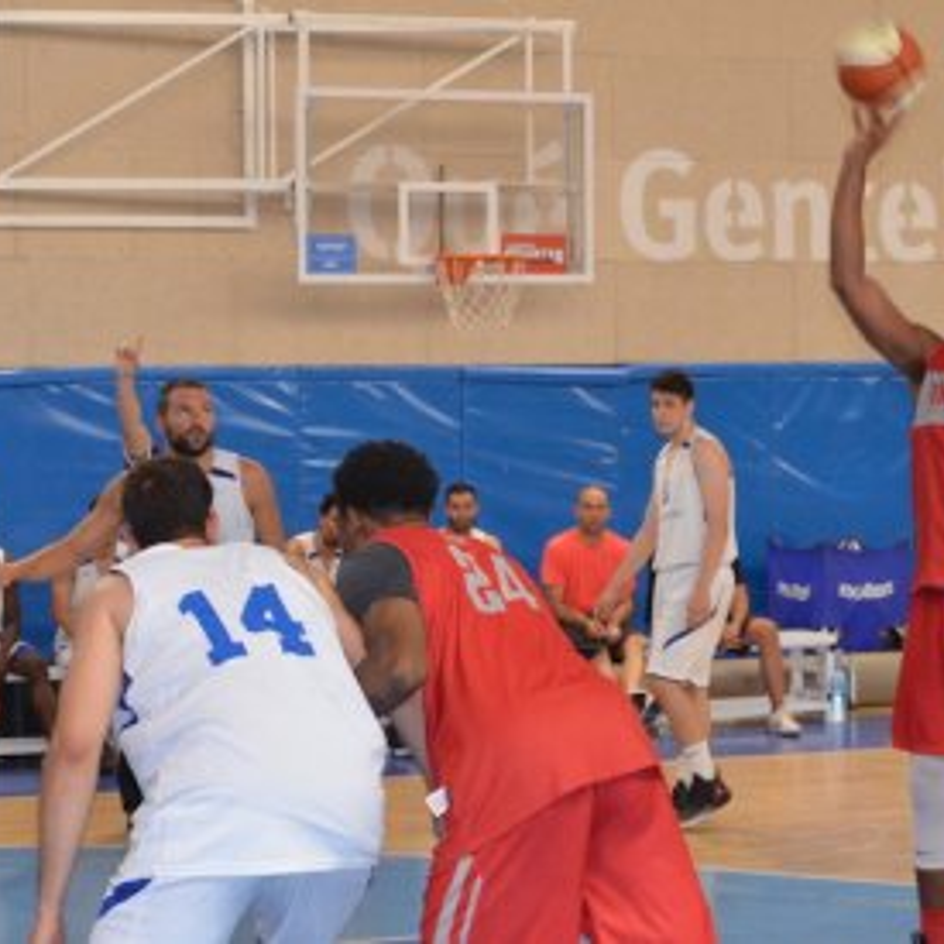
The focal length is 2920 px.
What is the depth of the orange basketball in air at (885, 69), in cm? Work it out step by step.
Edges: (834, 64), (926, 64)
Actual span ~ 26.9 cm
Span in pixels = 926 - 834 = 92 px
Depth = focal length * actual span / span in pixels = 2920 * 26.9 / 92 = 853.8 cm
